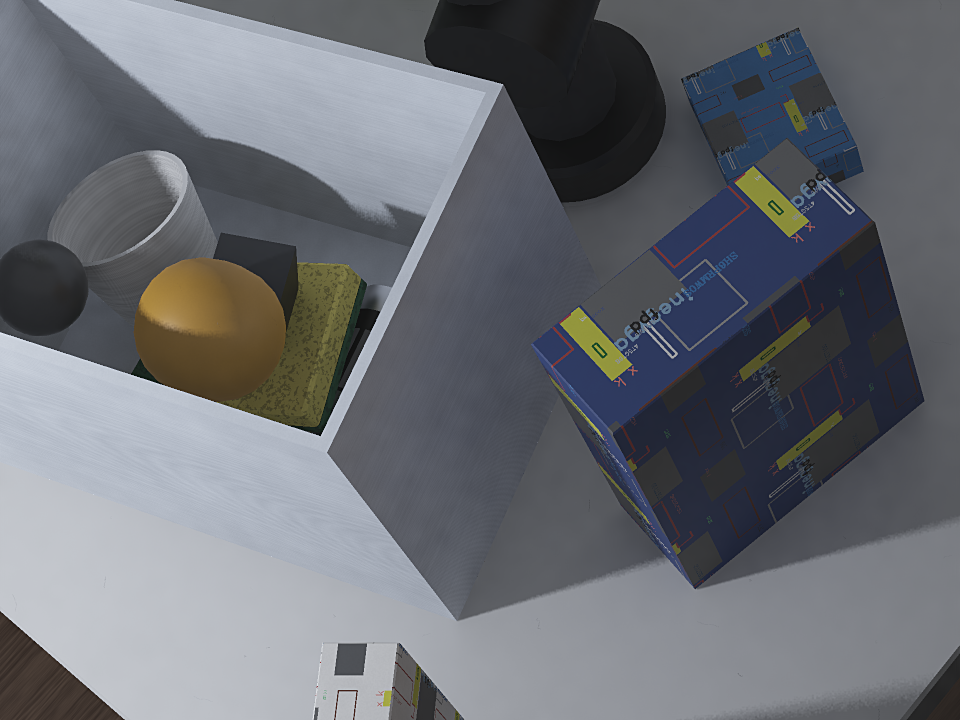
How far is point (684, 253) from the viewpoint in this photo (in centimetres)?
123.0

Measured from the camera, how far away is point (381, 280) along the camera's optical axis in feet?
4.91

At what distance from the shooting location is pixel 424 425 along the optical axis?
4.240ft

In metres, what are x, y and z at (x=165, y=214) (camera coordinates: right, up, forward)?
(-0.174, 0.080, 1.478)

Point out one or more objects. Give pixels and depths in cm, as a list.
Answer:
- cup (127, 218): 147.8 cm
- ball (41, 287): 137.1 cm

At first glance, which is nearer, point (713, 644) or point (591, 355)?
point (591, 355)

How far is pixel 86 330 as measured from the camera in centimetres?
153.3

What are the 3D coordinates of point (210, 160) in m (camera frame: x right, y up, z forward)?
(-0.152, 0.113, 1.509)

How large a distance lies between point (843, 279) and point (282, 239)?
0.41m

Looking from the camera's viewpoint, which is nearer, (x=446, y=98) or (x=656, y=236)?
(x=446, y=98)

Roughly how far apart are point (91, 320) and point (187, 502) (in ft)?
0.57

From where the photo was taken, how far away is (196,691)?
4.652 ft

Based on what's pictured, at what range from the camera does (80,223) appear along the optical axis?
1.46m

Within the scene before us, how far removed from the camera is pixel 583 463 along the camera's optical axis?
1416 millimetres

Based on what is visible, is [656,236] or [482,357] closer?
[482,357]

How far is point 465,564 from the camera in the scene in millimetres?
1385

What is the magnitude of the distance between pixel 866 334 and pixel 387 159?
275mm

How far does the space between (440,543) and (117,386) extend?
195mm
